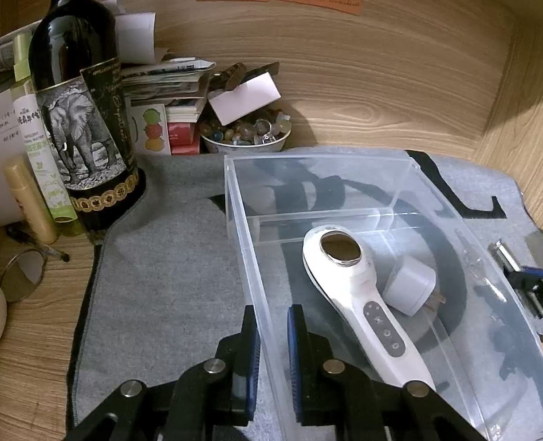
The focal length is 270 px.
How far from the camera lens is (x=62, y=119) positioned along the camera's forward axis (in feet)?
0.44

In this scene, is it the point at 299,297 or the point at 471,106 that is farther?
the point at 471,106

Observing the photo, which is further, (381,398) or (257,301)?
(257,301)

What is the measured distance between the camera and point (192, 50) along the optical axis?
28.5 centimetres

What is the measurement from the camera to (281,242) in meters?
0.23

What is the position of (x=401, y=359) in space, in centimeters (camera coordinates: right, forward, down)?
(8.1, 14.0, 8.5)

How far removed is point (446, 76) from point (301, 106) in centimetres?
25.8

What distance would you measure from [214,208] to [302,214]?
0.259 ft

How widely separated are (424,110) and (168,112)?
39.0 centimetres

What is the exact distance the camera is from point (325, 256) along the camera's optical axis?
0.17m

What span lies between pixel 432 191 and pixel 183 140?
234mm

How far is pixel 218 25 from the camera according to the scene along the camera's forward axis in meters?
0.27

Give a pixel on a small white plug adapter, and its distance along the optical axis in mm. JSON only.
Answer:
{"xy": [411, 285], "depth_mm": 169}

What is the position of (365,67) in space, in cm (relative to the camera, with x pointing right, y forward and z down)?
(13.1, 32.8, -22.2)

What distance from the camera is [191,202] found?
24.8 cm

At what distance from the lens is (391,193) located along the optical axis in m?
0.24

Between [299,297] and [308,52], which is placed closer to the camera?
[299,297]

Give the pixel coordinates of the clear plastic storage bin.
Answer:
[320,167]

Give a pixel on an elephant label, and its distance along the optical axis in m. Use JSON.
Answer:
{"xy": [84, 127], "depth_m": 0.147}

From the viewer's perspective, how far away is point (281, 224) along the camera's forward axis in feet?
0.76
